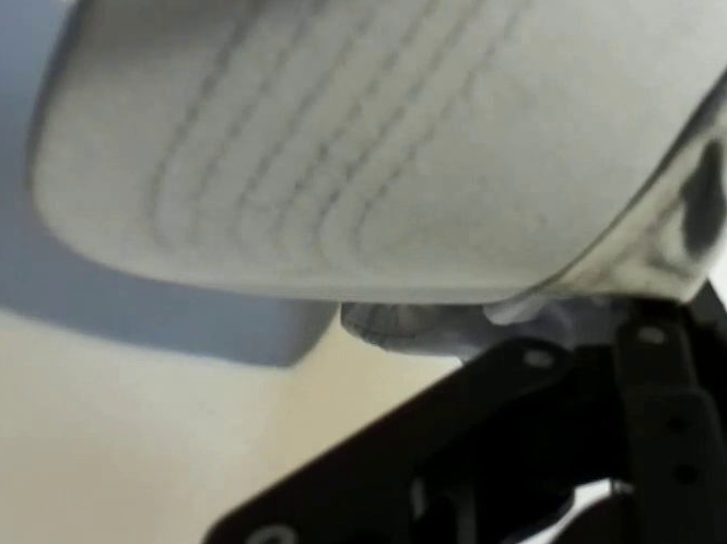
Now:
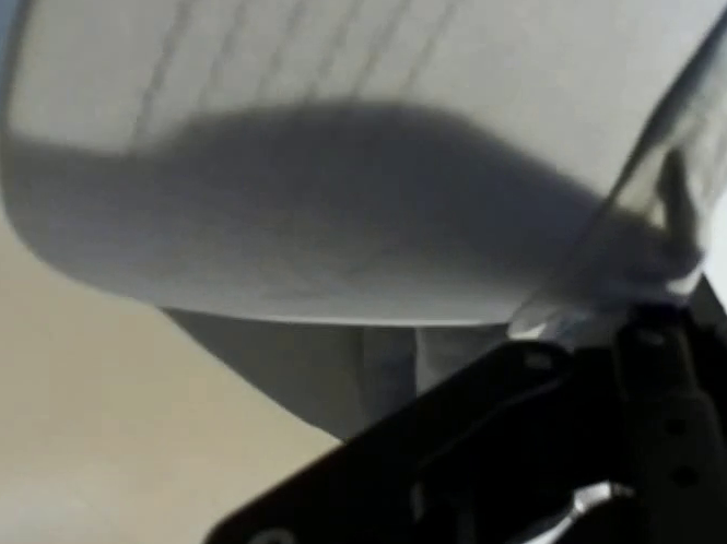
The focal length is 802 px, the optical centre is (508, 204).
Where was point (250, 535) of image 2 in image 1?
on the gripper
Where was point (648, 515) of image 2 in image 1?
on the gripper
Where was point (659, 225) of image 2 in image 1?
moved
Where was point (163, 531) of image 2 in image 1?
[190, 358]
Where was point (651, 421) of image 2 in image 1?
on the gripper
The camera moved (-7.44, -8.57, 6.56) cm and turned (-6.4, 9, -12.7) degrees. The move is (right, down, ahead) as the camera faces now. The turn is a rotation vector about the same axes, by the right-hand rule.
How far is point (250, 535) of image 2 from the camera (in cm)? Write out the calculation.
In image 1: it moves with the camera, so can't triangulate
Depth ≈ 8.6 cm
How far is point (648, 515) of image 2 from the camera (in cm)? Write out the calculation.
In image 1: it moves with the camera, so can't triangulate
Depth ≈ 8.1 cm
